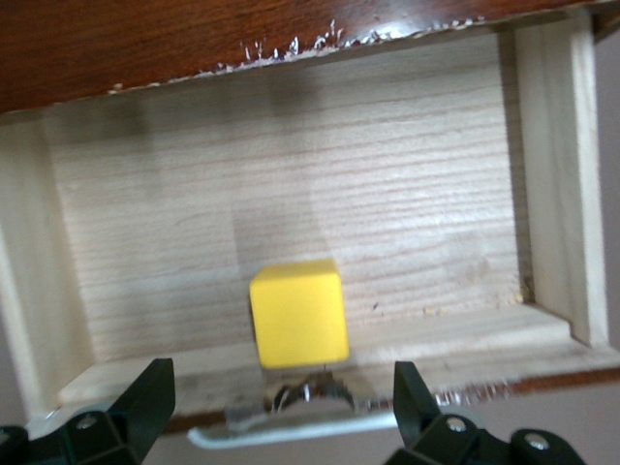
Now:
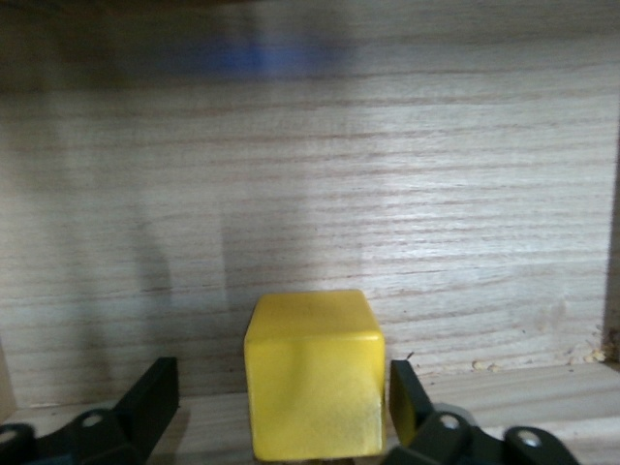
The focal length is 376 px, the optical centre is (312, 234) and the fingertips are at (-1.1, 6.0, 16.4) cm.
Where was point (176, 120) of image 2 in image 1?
[199, 149]
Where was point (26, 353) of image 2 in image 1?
[102, 319]
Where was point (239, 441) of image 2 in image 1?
[251, 363]
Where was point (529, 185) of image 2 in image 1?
[447, 174]
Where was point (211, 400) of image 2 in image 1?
[232, 346]
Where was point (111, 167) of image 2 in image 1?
[157, 184]
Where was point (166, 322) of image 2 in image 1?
[197, 290]
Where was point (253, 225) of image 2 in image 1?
[254, 217]
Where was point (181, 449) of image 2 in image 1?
[212, 371]
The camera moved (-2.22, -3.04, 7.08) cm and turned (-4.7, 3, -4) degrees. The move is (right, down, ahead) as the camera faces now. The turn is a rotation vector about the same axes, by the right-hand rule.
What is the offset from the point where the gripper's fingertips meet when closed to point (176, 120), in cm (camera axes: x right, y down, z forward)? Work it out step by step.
In image 1: (199, 149)
Lens distortion: small, but the point shifts too little to triangulate reliably
Depth ≈ 16.4 cm
Right of the camera = (x - centre x) × depth / focal length = (176 - 312) × 16.4 / 376 = -5.9 cm
Down from the camera = (y - centre y) × depth / focal length = (120 - 234) × 16.4 / 376 = -5.0 cm
From the fingertips = (right, down, depth) - fingertips = (-5.9, -5.0, 16.4) - (-1.1, 6.0, 16.4) = (-4.8, -11.0, 0.0) cm
If I closed now, would that point be between the fingertips? no
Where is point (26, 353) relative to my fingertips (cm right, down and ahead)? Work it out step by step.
In image 1: (102, 319)
Lens distortion: small
Without the rotation = (102, 319) rotated by (4.7, -3, 4) degrees = (74, 274)
Disparity in y = 274 - 353 = -79 px
Pixels from centre = 274 - 234 = 40 px
Depth = (focal length × move down - pixels from centre × move ahead) / disparity = (376 × (-3.04) - 40 × 7.08) / (-79) = (-1143.04 - 283.2) / (-79) = -1426.24 / (-79) = 18.1 cm
Right of the camera ≈ -14.0 cm
Down from the camera ≈ 5.8 cm
From the fingertips = (right, down, depth) - fingertips = (-14.0, 5.8, 18.1) - (-1.1, 6.0, 16.4) = (-12.9, -0.2, 1.7) cm
If I closed now, would that point be between the fingertips? no
